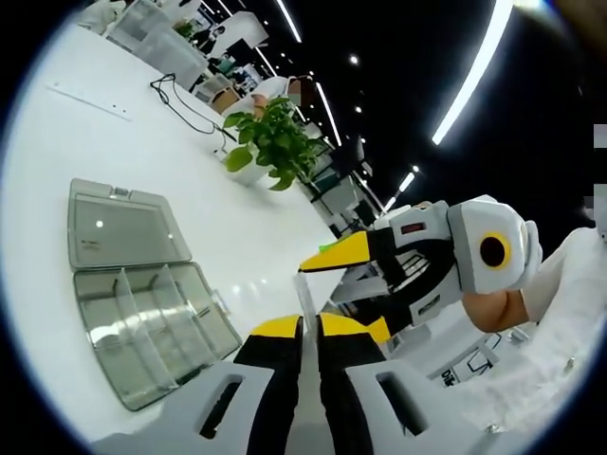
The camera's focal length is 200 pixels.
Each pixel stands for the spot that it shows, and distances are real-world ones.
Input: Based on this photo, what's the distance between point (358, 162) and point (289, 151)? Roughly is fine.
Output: 153 cm
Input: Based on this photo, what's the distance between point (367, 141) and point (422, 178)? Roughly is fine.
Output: 173 cm
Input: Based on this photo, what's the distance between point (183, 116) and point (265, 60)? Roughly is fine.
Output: 525 cm
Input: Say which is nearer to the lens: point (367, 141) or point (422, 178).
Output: point (422, 178)
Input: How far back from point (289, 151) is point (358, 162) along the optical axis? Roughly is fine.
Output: 135 cm
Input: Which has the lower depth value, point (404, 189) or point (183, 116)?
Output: point (183, 116)
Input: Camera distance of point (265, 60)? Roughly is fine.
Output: 384 cm
